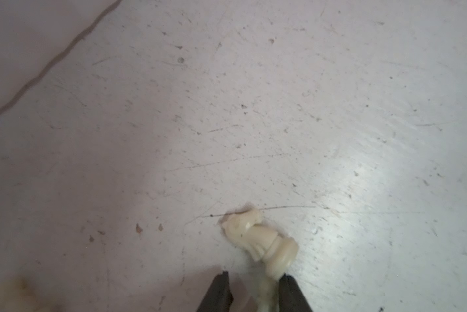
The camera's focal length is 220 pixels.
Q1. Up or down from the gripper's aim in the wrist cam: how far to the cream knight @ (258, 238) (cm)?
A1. 1.8 up

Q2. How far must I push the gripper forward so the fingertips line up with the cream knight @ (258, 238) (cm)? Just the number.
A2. 0.9

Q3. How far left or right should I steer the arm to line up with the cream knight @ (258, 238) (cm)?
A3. 0.3 right

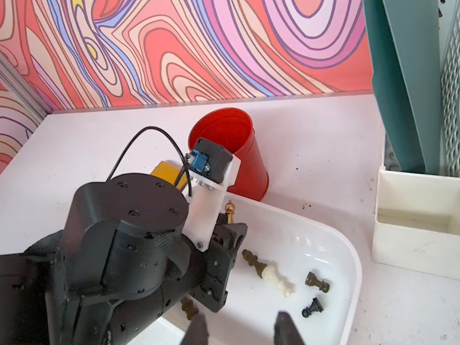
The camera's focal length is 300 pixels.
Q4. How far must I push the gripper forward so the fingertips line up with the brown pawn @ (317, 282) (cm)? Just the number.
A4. 20.4

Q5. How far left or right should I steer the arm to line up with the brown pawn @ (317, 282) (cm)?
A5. 8.8 right

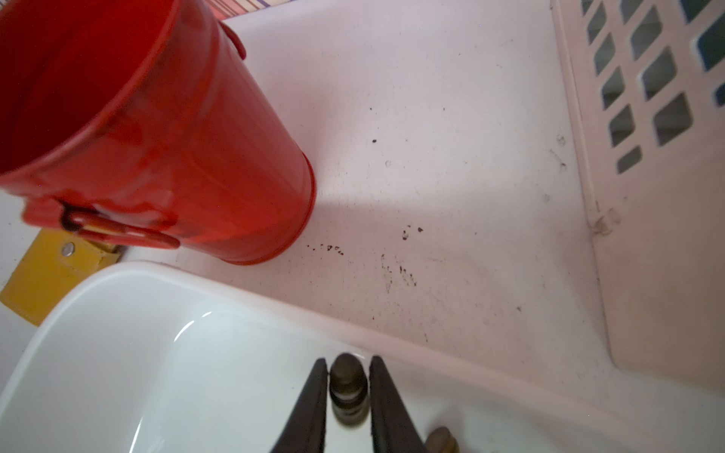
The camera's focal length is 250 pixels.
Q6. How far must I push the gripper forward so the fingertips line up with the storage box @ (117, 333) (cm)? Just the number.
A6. 3.4

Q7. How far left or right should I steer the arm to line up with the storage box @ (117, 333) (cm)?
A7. 12.6 left

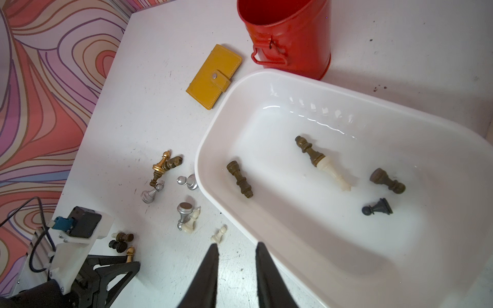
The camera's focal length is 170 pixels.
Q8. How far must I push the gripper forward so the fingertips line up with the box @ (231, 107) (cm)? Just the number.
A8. 18.5

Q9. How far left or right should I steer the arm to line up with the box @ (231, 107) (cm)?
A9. 1.1 left

